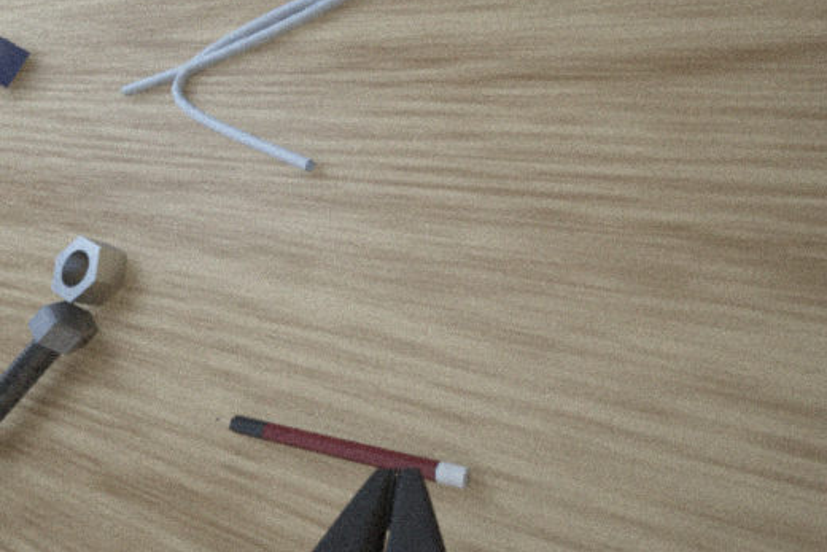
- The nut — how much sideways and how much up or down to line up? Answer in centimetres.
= left by 16.7; up by 4.8
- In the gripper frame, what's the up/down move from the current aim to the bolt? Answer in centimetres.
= up by 1.3
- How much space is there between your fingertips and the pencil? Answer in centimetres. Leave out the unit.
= 5.4
